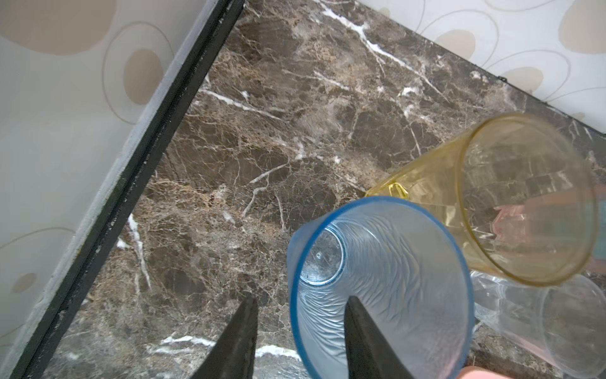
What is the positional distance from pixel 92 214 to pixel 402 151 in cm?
36.6

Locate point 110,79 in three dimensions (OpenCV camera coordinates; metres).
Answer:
(-0.186, -0.100, 0.207)

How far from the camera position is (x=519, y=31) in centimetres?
26.8

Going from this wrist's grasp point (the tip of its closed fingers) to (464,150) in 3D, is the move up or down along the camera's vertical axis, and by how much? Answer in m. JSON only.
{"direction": "up", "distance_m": 0.070}

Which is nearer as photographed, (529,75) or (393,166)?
(393,166)

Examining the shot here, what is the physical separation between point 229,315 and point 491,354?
0.290 metres

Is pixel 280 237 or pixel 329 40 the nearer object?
pixel 280 237

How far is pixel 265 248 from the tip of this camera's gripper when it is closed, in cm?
13.1

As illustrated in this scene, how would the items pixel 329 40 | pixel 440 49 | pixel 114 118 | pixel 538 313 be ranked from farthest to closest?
pixel 440 49
pixel 329 40
pixel 114 118
pixel 538 313

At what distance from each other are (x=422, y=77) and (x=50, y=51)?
1.203 feet

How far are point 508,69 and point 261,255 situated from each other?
42.0 centimetres

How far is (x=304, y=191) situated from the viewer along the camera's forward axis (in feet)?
0.769

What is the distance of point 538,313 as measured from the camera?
0.559 ft

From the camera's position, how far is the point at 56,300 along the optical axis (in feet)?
0.739

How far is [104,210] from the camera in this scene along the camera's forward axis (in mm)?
244

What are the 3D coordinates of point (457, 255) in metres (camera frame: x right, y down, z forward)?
(0.072, 0.028, 0.097)

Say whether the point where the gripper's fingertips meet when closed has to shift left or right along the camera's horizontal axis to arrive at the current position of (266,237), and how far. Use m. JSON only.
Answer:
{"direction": "left", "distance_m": 0.035}

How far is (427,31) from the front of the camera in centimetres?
30.4

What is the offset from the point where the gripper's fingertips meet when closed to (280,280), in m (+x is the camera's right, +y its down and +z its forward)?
(-0.020, 0.036, 0.123)

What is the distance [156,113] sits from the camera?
266mm

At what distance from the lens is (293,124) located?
243mm

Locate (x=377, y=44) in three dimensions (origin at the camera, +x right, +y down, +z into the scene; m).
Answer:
(0.100, -0.176, 0.275)

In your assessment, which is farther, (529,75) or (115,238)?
(529,75)

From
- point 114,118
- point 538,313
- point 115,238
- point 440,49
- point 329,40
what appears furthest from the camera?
point 440,49

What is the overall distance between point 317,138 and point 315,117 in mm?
24

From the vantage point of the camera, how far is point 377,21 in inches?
11.02

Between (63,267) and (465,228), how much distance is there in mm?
364
